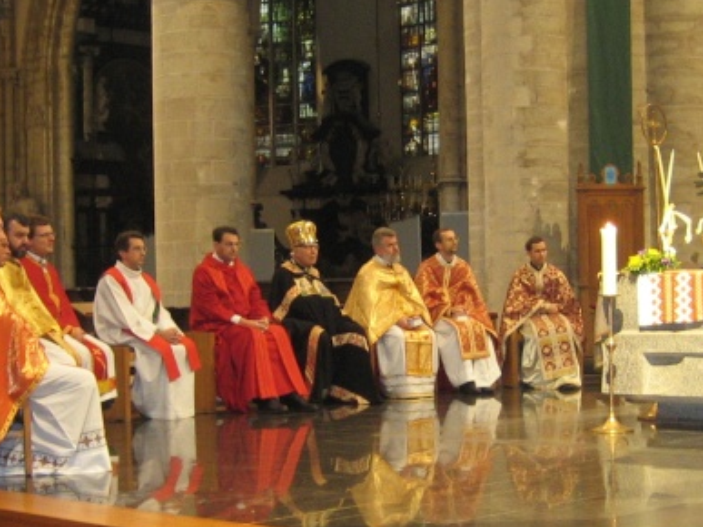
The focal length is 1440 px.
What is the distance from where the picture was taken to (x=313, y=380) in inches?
421

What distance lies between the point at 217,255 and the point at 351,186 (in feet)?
44.5

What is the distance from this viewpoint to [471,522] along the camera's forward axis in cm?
496

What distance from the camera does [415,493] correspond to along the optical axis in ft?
18.8

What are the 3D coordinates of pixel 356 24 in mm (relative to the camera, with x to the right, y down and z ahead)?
(105, -4200, 25616)

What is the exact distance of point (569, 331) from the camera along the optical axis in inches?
448

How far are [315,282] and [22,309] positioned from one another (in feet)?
12.0

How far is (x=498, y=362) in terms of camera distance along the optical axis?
38.3 feet

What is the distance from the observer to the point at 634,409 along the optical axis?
9.58 meters

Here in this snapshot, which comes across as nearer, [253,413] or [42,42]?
[253,413]

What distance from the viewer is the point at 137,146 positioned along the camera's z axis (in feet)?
90.4

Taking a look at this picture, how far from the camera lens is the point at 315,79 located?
85.9ft

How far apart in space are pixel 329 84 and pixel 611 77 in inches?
526

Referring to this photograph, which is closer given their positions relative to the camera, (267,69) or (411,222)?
(411,222)

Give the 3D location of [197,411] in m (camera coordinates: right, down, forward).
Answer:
(-1.10, 1.06, 10.39)

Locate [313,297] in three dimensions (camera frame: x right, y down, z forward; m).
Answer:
(-0.28, 0.25, 10.70)

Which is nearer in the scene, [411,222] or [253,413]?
[253,413]

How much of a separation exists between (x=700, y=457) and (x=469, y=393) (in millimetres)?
4558

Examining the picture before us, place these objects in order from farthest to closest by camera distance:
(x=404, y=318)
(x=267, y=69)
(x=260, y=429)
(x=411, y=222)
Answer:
(x=267, y=69), (x=411, y=222), (x=404, y=318), (x=260, y=429)

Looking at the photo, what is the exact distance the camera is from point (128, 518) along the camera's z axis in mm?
5218

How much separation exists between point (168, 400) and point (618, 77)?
488cm

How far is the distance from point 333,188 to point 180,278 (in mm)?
8566

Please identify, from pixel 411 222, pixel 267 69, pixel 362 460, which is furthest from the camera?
pixel 267 69
